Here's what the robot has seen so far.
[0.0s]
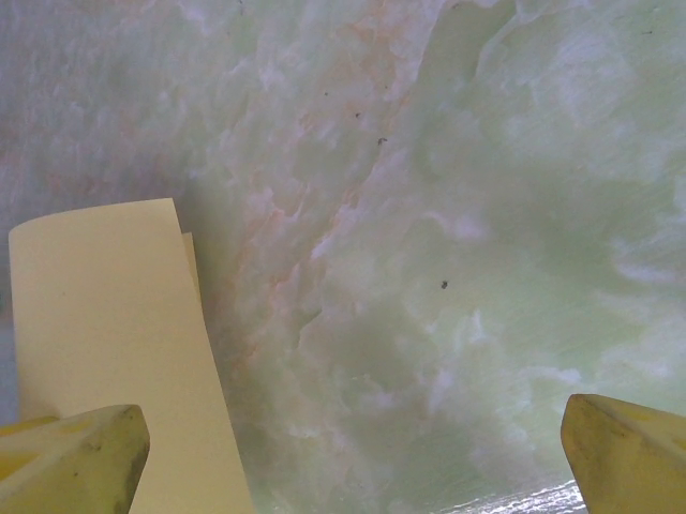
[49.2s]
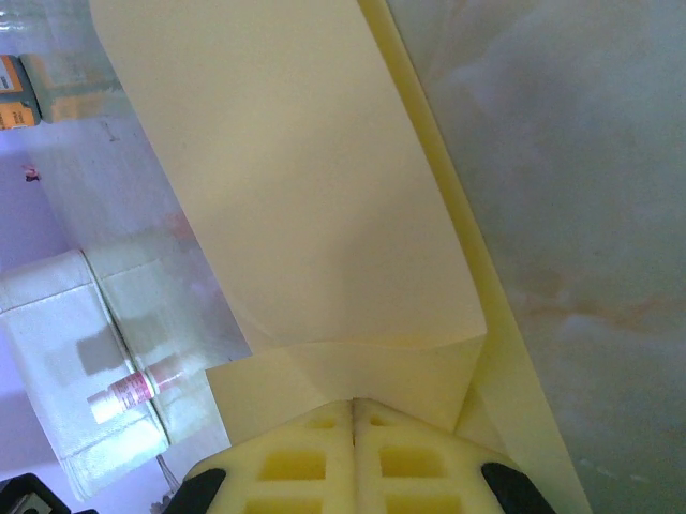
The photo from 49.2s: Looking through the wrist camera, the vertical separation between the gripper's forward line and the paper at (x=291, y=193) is 49 mm up.
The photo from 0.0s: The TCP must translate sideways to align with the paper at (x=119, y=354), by 114 mm left.
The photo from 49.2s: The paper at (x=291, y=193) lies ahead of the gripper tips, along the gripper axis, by 11 mm.
